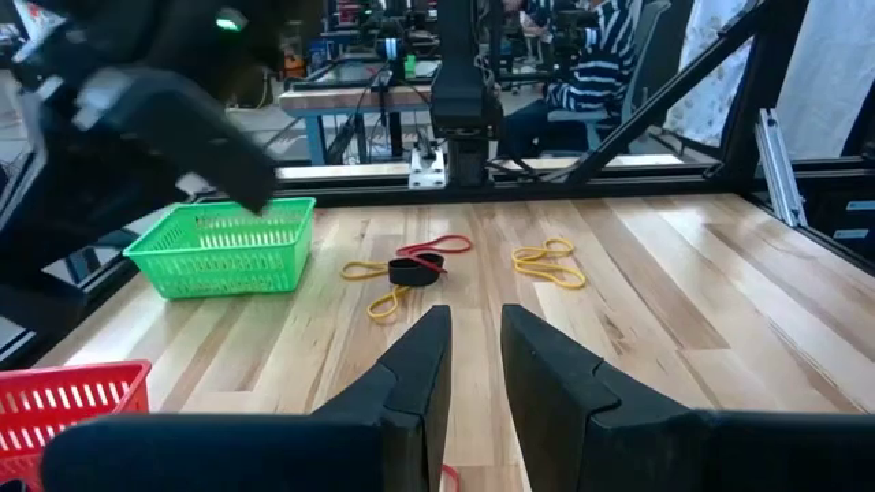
Q1. How far does the hand need to go straight ahead to be even with the red basket located at (56, 397), in cm? Leave out the unit.
A1. 11.4

Q2. vertical offset, wrist-cam image, gripper line to the red basket located at (56, 397)
Measure in cm. Leave out the unit. Positive means up.
A2. -11.3

Q3. The green basket located at (216, 252) — how far ahead of the fingertips along the approach axis, in cm? Leave out the unit.
A3. 26.3

Q4. Compared with the jaws, is the green basket located at (216, 252) on the left or the right?
A4. left

